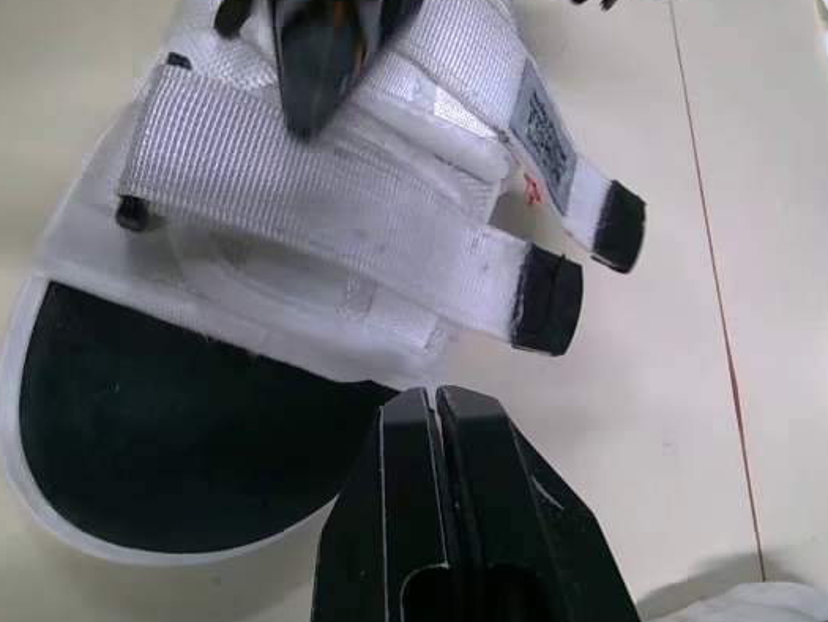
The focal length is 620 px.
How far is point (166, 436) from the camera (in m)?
0.123
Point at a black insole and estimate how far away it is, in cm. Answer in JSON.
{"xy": [172, 441], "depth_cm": 12.3}
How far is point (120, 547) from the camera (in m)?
0.126
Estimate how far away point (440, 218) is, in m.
0.129
